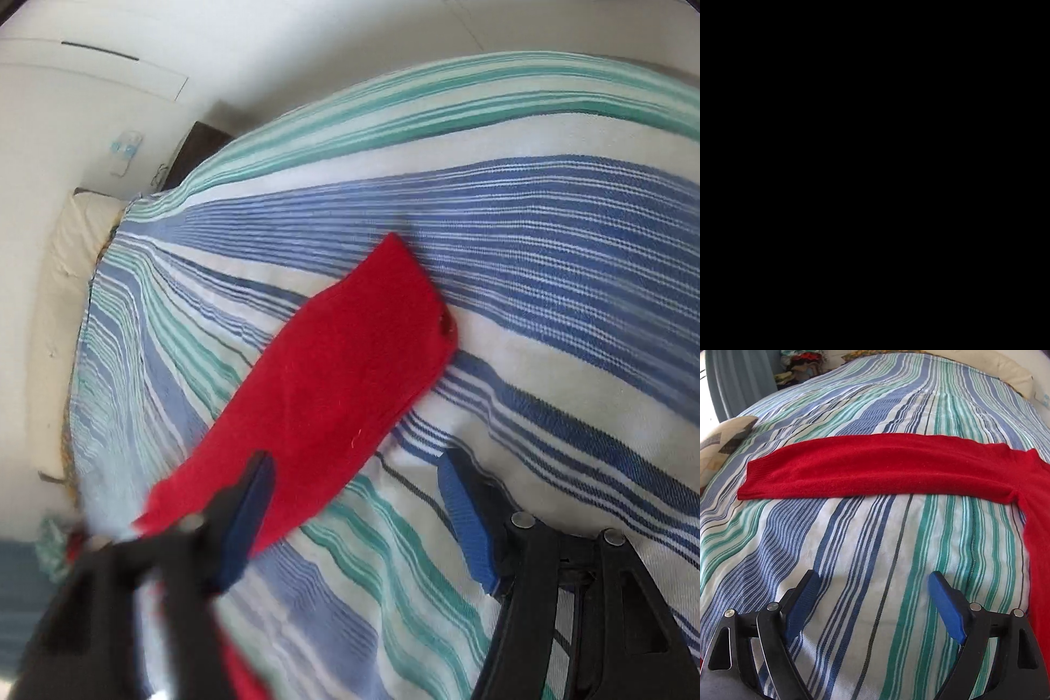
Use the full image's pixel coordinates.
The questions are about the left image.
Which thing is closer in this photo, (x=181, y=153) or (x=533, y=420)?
(x=533, y=420)

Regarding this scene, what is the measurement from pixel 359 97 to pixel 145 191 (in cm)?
191.3

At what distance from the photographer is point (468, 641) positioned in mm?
77

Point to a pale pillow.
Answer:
(65, 301)

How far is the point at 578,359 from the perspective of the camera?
76 millimetres

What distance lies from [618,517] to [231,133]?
2.112 metres

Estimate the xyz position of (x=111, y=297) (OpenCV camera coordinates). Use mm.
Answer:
(-1008, -242, 1141)

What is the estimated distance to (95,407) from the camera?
3.922 feet

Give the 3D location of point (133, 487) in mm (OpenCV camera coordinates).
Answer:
(-426, 257, 509)

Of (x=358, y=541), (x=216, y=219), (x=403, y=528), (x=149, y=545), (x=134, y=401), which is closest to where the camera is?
(x=149, y=545)

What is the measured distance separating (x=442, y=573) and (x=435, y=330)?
3.56 inches

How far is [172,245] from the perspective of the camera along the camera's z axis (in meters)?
0.486

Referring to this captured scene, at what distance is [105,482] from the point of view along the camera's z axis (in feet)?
3.670

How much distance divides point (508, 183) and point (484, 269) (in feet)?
0.103

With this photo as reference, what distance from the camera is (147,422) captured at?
1.494 feet

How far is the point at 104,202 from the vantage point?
122.1 cm

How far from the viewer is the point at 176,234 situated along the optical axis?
1.521 feet

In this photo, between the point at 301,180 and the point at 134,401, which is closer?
the point at 301,180
